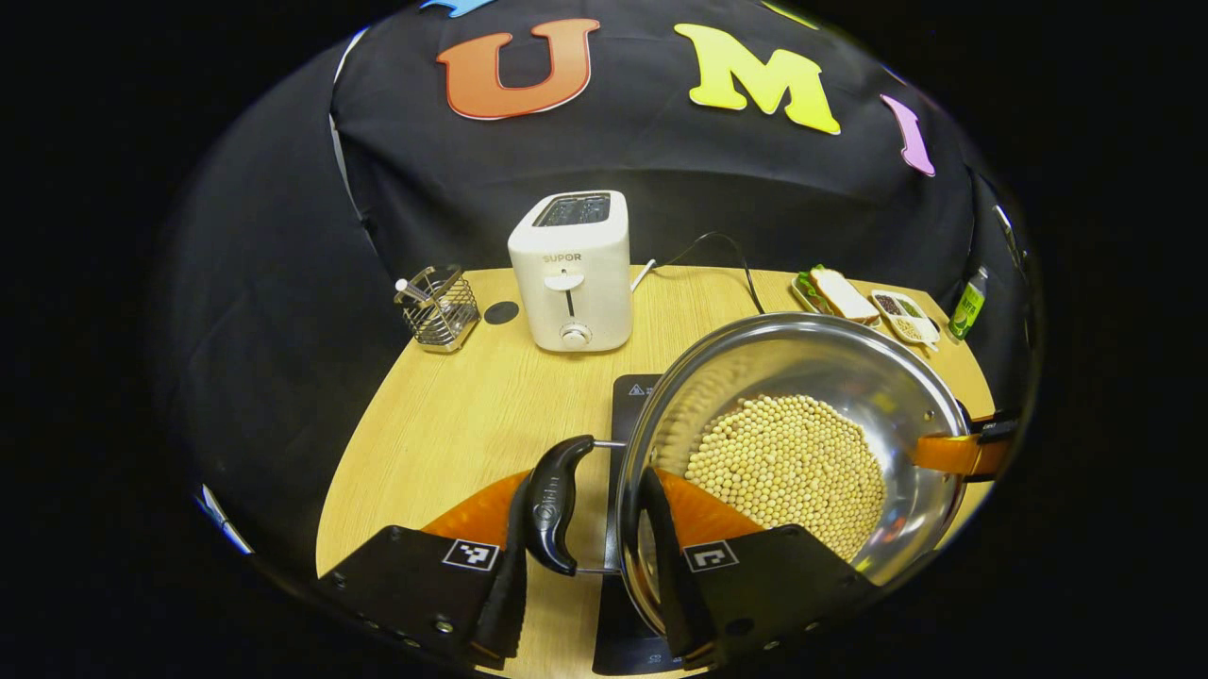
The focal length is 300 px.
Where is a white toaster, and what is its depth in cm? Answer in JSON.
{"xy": [568, 243], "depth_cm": 24.1}
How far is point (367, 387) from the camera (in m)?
0.519
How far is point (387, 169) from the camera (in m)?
0.371
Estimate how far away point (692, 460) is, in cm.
17.6
